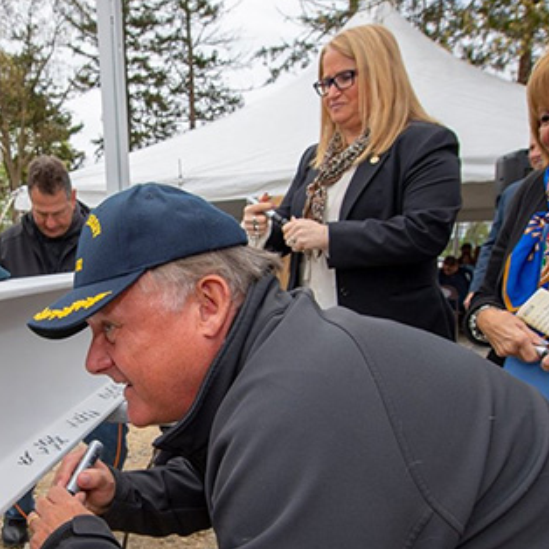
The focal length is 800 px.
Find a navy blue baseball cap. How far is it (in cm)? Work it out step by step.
Location: (133, 249)
Edges: (27, 324), (205, 201)
Span in pixels = √((205 − 27)² + (324 − 201)²) = 216 px
True span ≈ 31.5 cm
Depth = focal length × true span ÷ span in pixels = 800 × 31.5 ÷ 216 = 116.7 cm
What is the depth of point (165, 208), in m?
1.182
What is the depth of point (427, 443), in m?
0.974
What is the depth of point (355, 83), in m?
2.197
